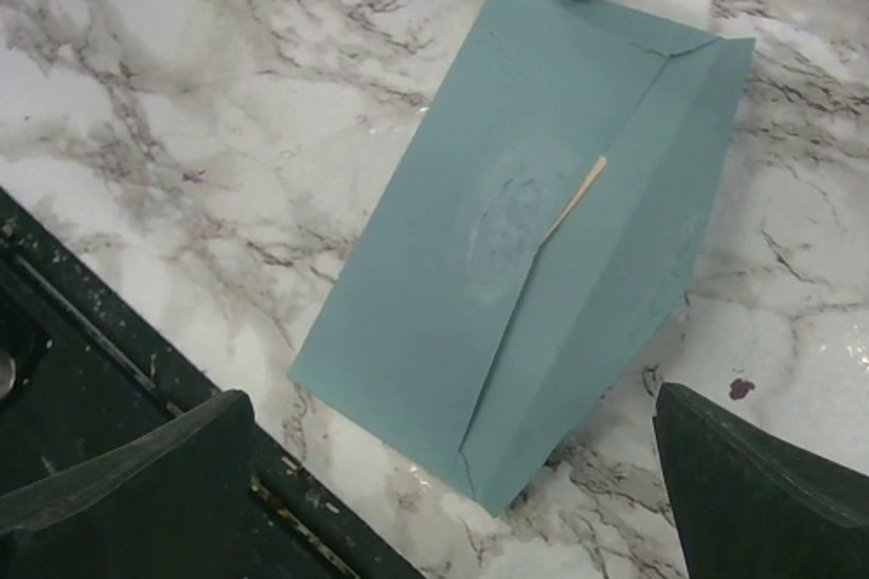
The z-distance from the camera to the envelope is 29.5 cm.
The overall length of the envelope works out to 21.8 cm.
